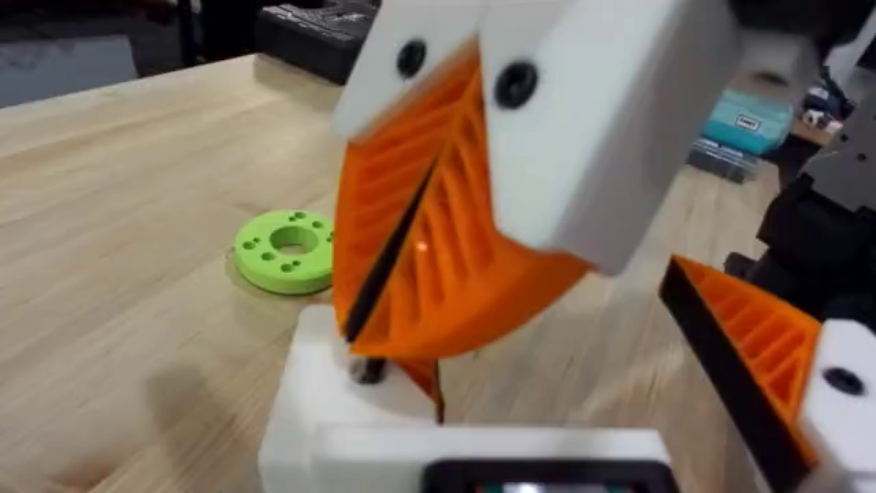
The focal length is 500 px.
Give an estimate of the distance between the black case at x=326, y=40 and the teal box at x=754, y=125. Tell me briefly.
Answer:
About 62.6 cm, straight-line.
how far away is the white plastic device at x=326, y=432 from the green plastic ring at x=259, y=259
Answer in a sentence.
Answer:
My estimate is 29.8 cm.
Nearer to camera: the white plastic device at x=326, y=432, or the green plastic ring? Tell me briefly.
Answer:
Going with the white plastic device.
